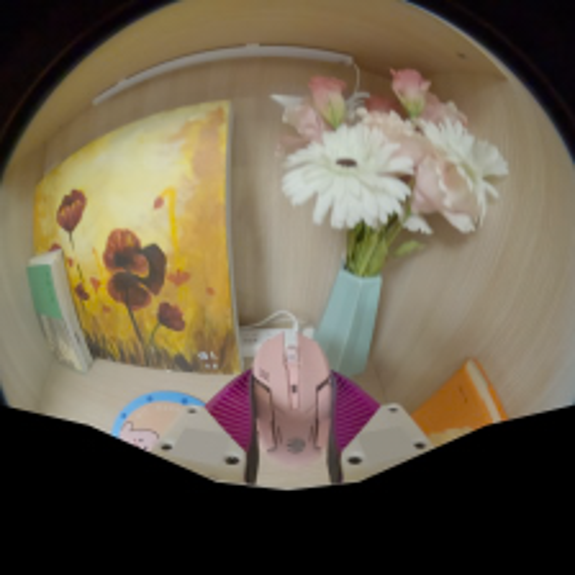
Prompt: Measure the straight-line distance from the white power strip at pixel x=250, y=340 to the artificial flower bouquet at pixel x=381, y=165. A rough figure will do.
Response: The distance from the white power strip at pixel x=250, y=340 to the artificial flower bouquet at pixel x=381, y=165 is 33 cm.

